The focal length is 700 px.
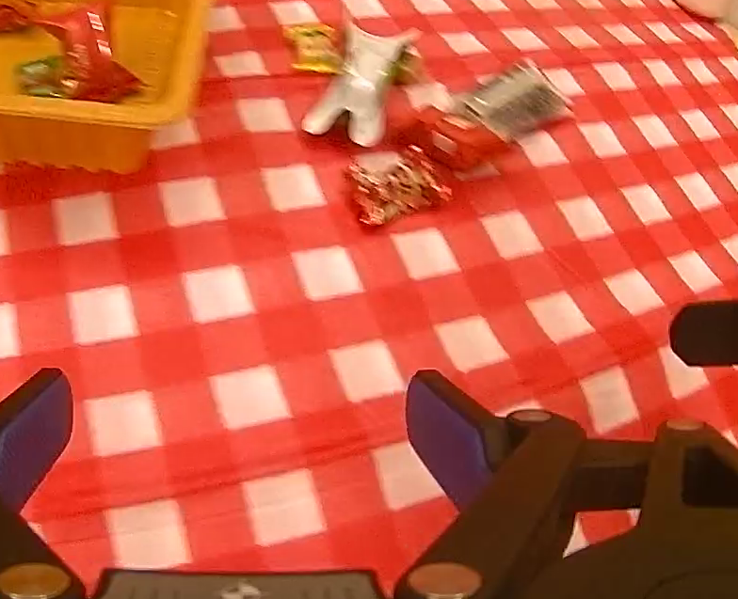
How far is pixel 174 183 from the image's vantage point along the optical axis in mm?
351

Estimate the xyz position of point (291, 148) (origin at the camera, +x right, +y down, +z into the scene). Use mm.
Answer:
(-42, -84, 382)

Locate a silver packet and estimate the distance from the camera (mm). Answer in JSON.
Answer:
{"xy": [356, 82], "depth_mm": 392}

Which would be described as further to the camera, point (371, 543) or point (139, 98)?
point (139, 98)

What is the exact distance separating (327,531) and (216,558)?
45 millimetres

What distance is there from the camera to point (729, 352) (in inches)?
7.24

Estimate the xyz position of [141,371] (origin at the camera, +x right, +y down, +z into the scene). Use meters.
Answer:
(-0.097, 0.033, 0.293)

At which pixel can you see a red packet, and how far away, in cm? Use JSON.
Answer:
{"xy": [457, 136], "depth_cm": 37.9}

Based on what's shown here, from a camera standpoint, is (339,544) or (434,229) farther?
(434,229)

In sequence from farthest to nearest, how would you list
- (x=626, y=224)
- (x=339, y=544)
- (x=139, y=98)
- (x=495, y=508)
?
(x=626, y=224)
(x=139, y=98)
(x=339, y=544)
(x=495, y=508)

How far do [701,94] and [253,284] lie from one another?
1.329ft

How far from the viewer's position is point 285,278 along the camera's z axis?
0.335 m

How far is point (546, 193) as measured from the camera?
15.99 inches

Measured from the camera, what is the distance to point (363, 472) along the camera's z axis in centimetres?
28.9

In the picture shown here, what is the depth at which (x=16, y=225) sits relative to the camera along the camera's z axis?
12.43 inches

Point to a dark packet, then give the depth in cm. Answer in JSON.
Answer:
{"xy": [516, 101], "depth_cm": 41.8}

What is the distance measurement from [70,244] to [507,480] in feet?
0.941

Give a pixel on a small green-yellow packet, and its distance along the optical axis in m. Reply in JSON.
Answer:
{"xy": [312, 46], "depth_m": 0.421}

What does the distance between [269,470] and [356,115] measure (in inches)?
7.80

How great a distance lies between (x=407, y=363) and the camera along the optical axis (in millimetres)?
324

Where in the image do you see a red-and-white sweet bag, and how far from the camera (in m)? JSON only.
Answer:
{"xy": [393, 185], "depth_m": 0.363}

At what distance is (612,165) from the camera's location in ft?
1.430
